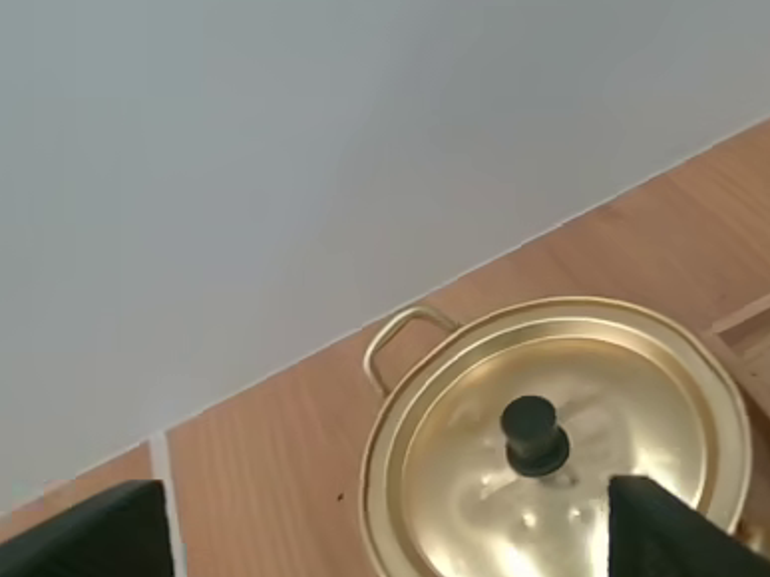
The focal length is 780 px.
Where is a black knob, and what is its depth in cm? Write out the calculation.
Location: (534, 432)
Endpoints: (527, 397), (542, 475)
Apparent size = √((542 − 527)² + (475 − 397)²) = 79 px
True size ≈ 3.3 cm
Depth = focal length × true size ÷ apparent size = 780 × 3.3 ÷ 79 = 32.6 cm
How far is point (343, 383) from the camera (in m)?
0.495
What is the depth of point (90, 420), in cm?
48.8
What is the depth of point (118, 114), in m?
0.372
